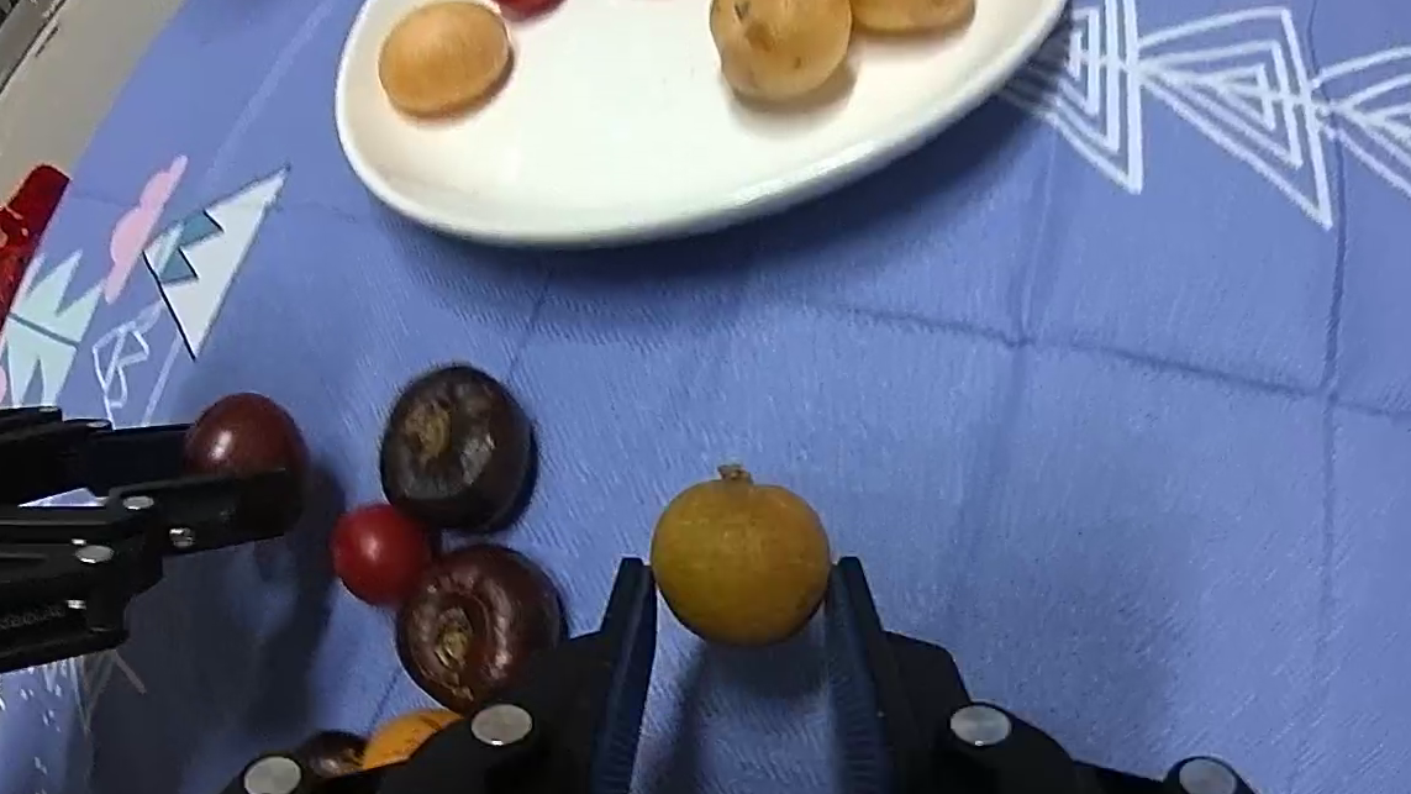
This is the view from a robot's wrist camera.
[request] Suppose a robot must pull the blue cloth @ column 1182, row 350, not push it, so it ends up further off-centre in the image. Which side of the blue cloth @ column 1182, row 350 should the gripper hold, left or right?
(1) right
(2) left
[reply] (1)
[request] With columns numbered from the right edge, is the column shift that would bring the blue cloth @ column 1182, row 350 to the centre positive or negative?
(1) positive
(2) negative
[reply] (1)
